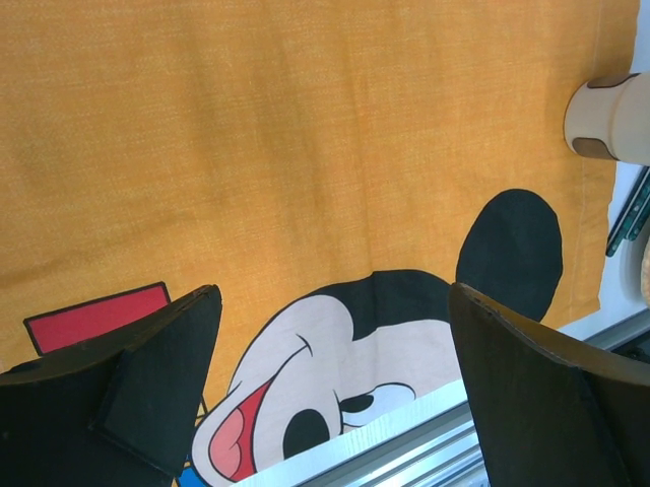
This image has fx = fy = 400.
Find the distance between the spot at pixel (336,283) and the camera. ~29.0 cm
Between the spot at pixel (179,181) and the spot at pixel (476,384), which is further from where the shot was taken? the spot at pixel (179,181)
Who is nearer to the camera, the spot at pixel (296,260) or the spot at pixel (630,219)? the spot at pixel (296,260)
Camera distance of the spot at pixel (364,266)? ~29.6 cm
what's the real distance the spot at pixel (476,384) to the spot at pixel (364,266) ~17.9 cm
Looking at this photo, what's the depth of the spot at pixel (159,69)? ~20.6 cm
